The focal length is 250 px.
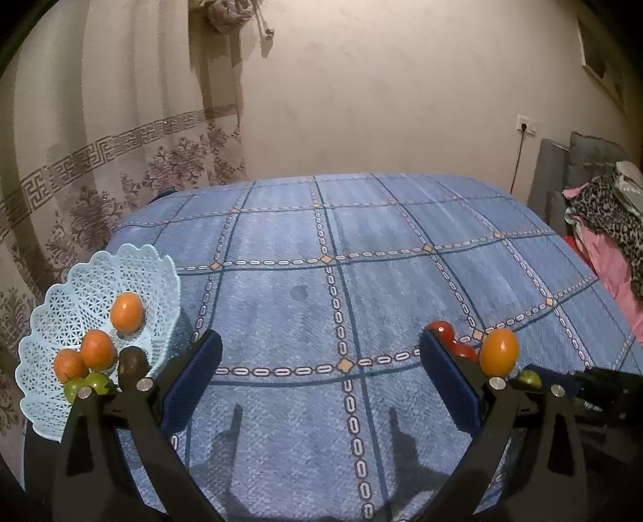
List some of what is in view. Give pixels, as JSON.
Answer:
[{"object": "basket", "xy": [100, 289]}]

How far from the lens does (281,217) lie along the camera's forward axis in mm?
349

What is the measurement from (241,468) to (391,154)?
118.2cm

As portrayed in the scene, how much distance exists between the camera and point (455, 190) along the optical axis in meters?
0.42

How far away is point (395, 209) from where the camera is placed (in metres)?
0.36

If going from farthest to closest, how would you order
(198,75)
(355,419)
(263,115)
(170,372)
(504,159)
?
(504,159), (263,115), (198,75), (355,419), (170,372)

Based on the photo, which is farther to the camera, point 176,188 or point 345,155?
point 345,155

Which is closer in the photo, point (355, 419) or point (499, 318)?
point (355, 419)

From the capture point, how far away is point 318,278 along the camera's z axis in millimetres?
253

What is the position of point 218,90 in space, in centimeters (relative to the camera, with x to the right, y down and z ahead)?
(-41.7, -72.2, 77.7)

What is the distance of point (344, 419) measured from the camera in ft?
0.47

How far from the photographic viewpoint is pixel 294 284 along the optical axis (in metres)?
0.25

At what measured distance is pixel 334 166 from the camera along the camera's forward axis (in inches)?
42.09

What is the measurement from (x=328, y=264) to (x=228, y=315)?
119 millimetres

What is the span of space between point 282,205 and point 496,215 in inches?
14.18

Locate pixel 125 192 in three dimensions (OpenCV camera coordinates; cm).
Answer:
(-45.1, -16.8, 43.0)

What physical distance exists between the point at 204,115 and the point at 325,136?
53.4 cm

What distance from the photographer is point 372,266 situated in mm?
266
